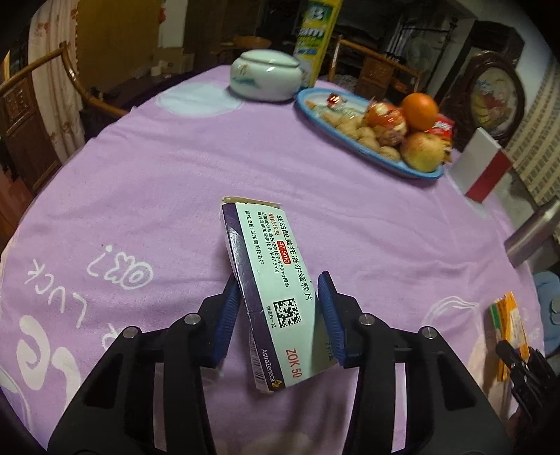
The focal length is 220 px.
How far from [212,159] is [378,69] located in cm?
122.3

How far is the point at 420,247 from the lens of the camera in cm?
20.2

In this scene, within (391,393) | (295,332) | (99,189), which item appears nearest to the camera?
(391,393)

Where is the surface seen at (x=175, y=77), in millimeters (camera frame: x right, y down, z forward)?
(-898, -1247, 1360)

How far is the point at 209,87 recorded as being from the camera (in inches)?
13.88

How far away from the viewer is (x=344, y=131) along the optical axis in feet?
0.933

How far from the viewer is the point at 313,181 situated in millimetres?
226

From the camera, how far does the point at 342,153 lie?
0.280 metres

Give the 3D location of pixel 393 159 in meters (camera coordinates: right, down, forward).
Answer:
(0.163, -0.094, 0.271)

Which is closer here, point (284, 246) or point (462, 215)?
point (284, 246)

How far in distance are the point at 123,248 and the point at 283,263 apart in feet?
0.406

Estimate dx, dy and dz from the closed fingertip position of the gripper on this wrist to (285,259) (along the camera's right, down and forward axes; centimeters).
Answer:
(0.3, -1.7, -2.0)

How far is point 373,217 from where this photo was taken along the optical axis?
0.700 ft

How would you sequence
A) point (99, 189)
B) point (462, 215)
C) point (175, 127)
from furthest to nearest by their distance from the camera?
point (462, 215), point (175, 127), point (99, 189)

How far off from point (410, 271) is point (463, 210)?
9.75 inches

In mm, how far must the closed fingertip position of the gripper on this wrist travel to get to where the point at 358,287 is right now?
69

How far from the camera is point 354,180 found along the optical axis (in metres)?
0.246

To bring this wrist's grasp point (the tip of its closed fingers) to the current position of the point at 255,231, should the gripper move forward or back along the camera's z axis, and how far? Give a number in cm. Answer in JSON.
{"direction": "back", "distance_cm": 1.9}

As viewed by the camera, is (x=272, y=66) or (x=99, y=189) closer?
(x=99, y=189)

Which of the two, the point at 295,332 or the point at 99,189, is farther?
the point at 99,189

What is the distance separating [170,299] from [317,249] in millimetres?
118

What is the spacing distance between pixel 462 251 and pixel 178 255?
0.335m

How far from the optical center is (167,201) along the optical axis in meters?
0.168

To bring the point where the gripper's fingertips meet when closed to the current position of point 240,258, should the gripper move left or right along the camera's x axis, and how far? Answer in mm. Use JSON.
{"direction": "left", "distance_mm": 18}

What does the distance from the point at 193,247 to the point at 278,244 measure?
73 millimetres

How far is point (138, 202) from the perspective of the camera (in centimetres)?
16.0

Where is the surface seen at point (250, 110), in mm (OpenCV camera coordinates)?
(-48, -183, 309)
